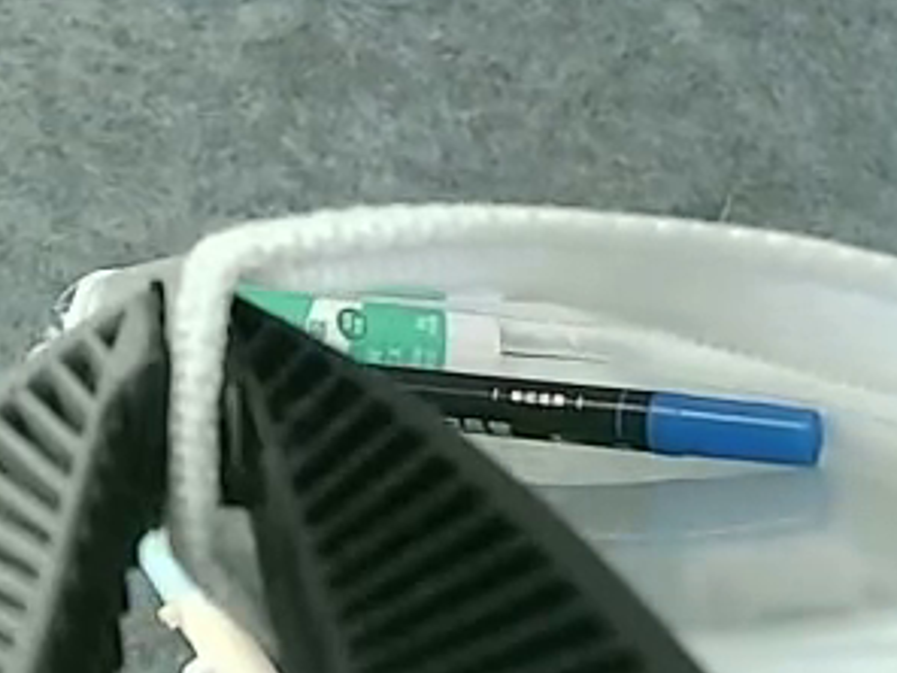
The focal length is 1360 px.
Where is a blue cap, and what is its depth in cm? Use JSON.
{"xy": [692, 425], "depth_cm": 16.3}
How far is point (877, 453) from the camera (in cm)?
16.7
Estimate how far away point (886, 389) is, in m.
0.166
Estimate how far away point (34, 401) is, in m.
0.116
